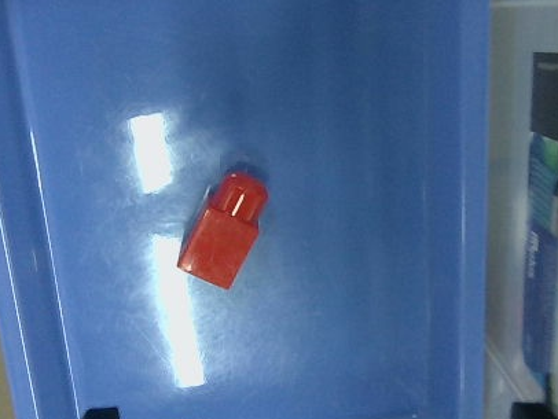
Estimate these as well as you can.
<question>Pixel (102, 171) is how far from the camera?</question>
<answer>Maybe 33.9 centimeters.</answer>
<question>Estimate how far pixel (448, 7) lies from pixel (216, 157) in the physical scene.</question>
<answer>The distance is about 14.0 centimeters.</answer>
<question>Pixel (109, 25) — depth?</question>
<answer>About 32.0 centimeters.</answer>
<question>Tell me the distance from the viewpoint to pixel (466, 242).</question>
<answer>33.0 centimeters, roughly.</answer>
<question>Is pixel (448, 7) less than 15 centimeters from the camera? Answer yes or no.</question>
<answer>No.</answer>
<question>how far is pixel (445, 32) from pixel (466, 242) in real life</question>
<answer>Close to 10.6 centimeters.</answer>
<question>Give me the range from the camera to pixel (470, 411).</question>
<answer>I'd say 36.1 centimeters.</answer>
